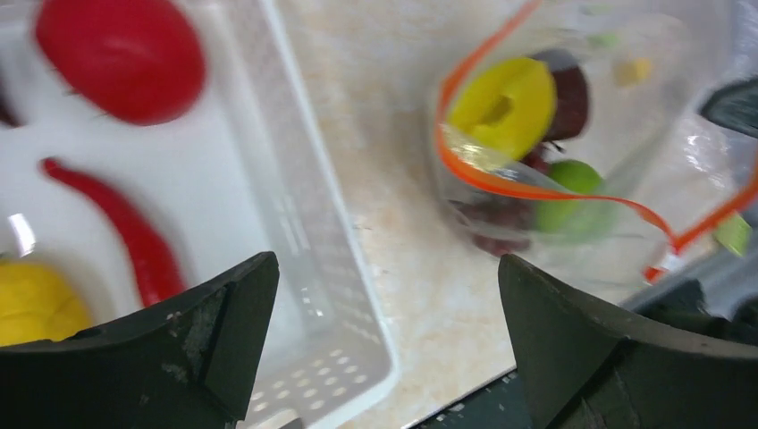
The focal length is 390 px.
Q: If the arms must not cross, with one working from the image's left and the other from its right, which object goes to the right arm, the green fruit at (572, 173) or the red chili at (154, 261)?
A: the green fruit
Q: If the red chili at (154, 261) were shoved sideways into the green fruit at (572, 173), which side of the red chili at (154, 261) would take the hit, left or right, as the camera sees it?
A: right
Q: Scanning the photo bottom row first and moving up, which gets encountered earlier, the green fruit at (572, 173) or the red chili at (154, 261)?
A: the red chili
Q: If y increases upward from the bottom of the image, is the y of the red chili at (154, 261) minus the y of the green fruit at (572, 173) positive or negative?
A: negative
